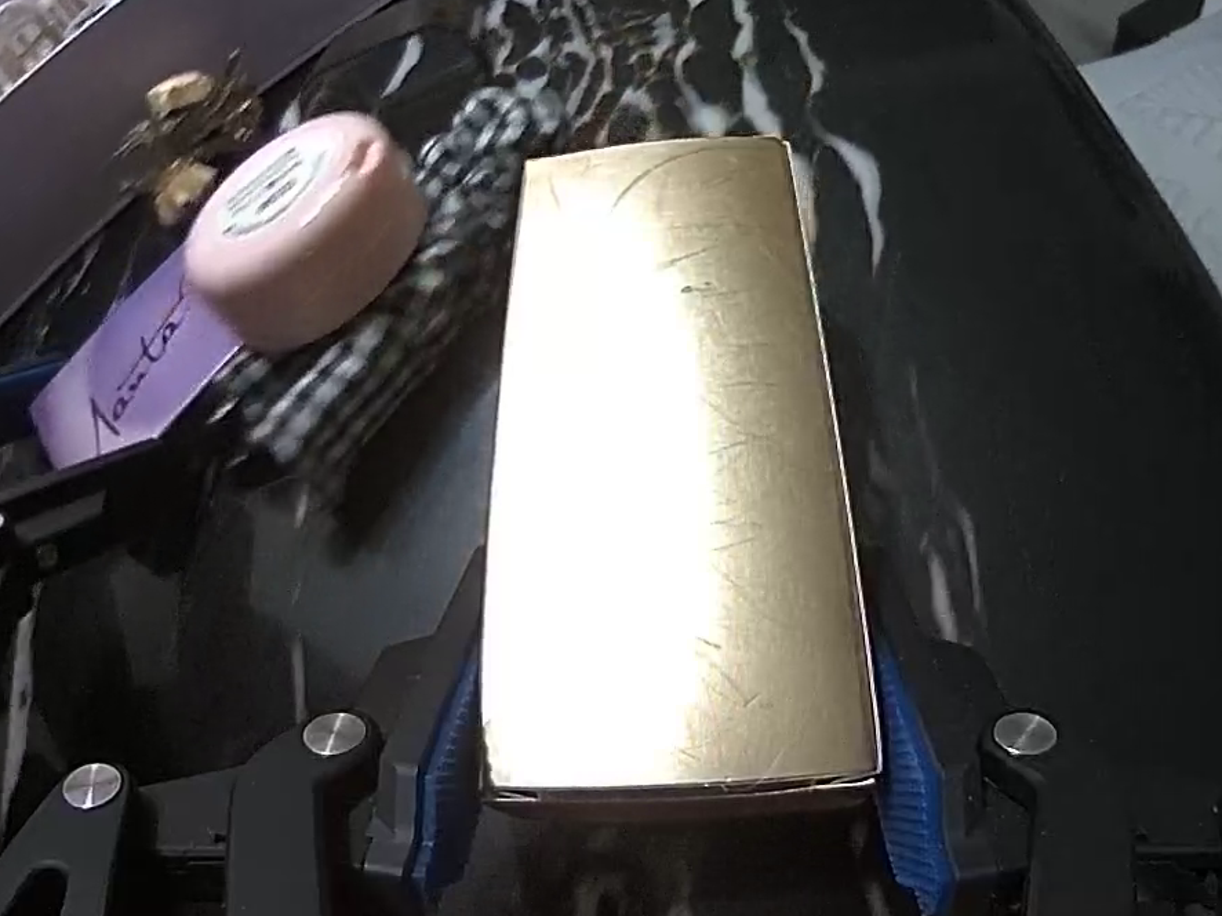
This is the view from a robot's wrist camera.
1. compared to the gold box seen at (x=670, y=570), is the black-and-white checked fabric scrunchie farther from or closer to the camera?
farther
2. When the gold box seen at (x=670, y=570) is moved to the black-and-white checked fabric scrunchie, does it go right or left in the photo?
left
3. The gripper's maximum opening is 56 millimeters. Is the gold box seen at (x=670, y=570) too wide to go between the fingers?
no
